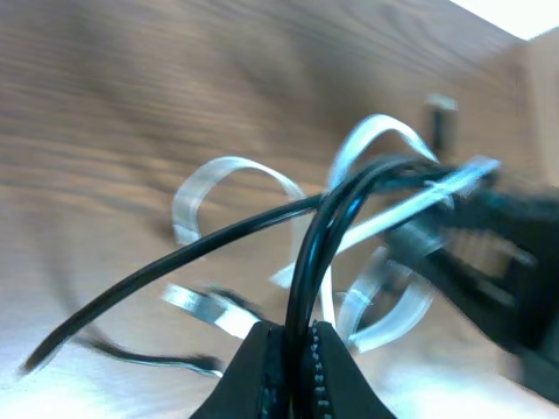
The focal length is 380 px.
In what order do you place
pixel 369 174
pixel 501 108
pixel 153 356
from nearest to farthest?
pixel 369 174, pixel 153 356, pixel 501 108

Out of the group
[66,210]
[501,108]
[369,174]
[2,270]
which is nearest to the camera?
[369,174]

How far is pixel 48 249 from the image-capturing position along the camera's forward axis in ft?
0.884

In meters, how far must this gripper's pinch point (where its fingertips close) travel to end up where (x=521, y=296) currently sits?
0.108

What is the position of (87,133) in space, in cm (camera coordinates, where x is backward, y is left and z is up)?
(-29.3, 14.6, 5.8)

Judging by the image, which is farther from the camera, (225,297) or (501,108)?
(501,108)

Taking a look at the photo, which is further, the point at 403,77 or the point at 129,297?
the point at 403,77

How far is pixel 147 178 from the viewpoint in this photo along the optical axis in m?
0.314

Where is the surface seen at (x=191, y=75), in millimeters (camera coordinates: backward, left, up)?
(-348, 80, 123)

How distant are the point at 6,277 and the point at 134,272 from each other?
0.265 feet

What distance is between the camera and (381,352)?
0.440 meters

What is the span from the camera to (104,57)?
12.07 inches

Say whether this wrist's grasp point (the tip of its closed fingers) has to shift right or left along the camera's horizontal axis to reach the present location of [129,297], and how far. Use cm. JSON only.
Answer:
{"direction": "left", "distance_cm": 11.8}

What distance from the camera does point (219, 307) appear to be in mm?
335

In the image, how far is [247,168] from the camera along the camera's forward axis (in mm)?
368

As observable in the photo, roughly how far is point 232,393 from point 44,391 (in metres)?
0.264

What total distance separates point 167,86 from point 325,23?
0.750ft

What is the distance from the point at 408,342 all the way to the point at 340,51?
372 millimetres

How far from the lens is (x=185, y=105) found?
340 mm

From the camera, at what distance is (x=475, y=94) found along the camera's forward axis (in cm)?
64.4

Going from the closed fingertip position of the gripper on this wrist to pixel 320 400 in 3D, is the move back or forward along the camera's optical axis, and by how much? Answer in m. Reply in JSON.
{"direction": "back", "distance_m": 0.031}

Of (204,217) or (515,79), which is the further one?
(515,79)

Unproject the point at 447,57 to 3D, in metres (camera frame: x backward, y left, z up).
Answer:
(-0.606, -0.276, 0.249)

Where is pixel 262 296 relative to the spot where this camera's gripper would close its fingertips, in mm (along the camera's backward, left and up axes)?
(-265, 18, -48)

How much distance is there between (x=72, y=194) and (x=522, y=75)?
34.17 inches

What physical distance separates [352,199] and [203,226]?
24.5 centimetres

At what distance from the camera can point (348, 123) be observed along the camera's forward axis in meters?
0.454
